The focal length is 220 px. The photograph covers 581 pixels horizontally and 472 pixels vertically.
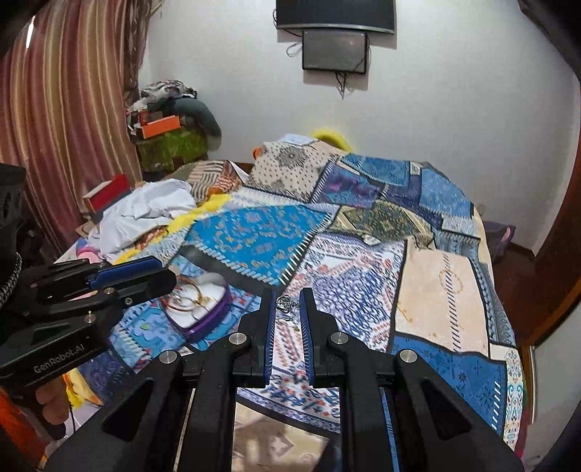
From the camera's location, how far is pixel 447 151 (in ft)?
3.566

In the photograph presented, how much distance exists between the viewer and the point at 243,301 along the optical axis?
1.000 feet

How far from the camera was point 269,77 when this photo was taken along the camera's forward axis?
1237 mm

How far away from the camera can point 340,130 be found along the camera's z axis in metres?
1.324

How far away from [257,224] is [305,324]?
0.352 m

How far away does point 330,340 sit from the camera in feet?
0.253

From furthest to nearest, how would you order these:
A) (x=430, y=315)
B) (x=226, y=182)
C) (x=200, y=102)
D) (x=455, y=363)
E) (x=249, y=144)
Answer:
(x=249, y=144) → (x=200, y=102) → (x=226, y=182) → (x=430, y=315) → (x=455, y=363)

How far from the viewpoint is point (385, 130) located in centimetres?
120.3

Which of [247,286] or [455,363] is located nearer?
[455,363]

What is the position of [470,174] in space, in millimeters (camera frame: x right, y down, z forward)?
(1279, -448, 1089)

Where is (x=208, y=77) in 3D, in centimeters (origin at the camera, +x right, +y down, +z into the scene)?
(-58.4, -127.4, 134.8)

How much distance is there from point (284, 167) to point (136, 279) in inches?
23.82

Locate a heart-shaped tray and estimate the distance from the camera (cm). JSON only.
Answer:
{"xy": [211, 312], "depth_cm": 25.2}

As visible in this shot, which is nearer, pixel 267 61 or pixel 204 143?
pixel 267 61

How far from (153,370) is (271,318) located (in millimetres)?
53

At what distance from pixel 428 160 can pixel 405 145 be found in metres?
0.190

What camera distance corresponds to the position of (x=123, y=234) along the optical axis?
645 millimetres

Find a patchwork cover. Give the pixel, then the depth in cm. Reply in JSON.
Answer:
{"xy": [363, 291], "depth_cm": 25.9}

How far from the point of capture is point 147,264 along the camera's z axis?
142mm
